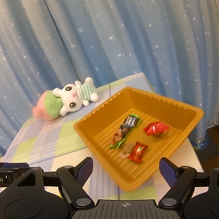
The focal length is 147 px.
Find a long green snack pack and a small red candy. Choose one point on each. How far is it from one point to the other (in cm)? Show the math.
Long green snack pack: pixel (125, 130), depth ≈ 37.7 cm
Small red candy: pixel (137, 152), depth ≈ 31.3 cm
Difference in the image plane ≈ 5.1 cm
Depth difference = 37.7 − 31.3 = 6.4 cm
Total distance = √(difference in the image plane² + depth difference²) = √(5.1² + 6.4²) = 8.2 cm
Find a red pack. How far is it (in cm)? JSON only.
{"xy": [156, 128], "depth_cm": 31.7}
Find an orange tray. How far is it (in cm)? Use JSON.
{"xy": [178, 116], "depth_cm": 32.0}
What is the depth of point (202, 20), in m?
0.595
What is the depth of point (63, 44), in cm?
62.4
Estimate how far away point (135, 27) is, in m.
0.650
